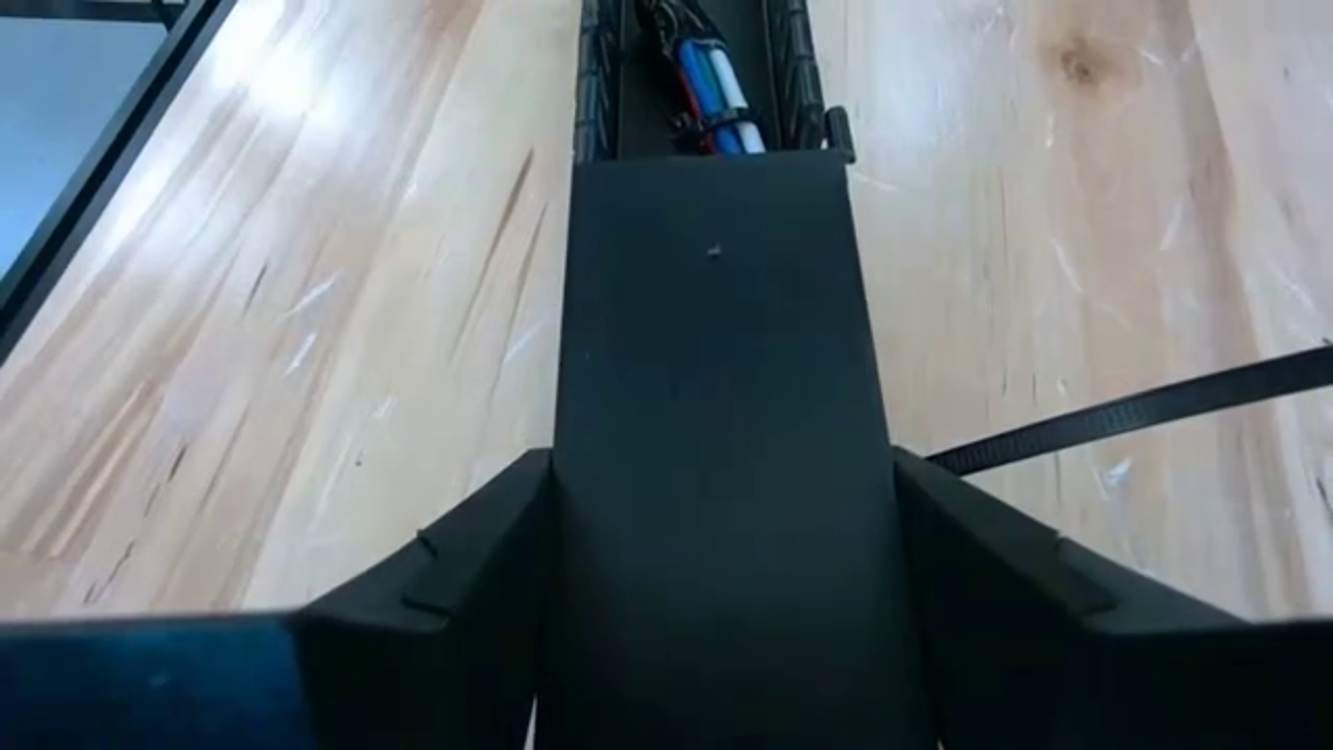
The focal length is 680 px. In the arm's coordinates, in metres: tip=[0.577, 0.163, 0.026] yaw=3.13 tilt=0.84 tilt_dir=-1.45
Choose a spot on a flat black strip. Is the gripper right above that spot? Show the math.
Flat black strip: at (709, 417)
Spot straight below the gripper: (726, 490)
Error right in the picture ≈ -0.001 m
Error up in the picture ≈ 0.006 m
Picture right, in the arm's axes = (cos(yaw), sin(yaw)) = (cos(3.13), sin(3.13)) = (-1.000, 0.012)
Picture up, in the arm's axes = (-sin(yaw), cos(yaw)) = (-0.012, -1.000)
Move = error right × picture right + error up × picture up = -0.001 × (-1.000, 0.012) + 0.006 × (-0.012, -1.000) = (0.001, -0.006) m
New position = tip + move = (0.577, 0.163) + (0.001, -0.006) = (0.578, 0.157) m
Distance to move = √(0.001² + (-0.006)²) = 0.006 m
Lined up (within 0.02 m)? 0.006 < 0.02, so yes
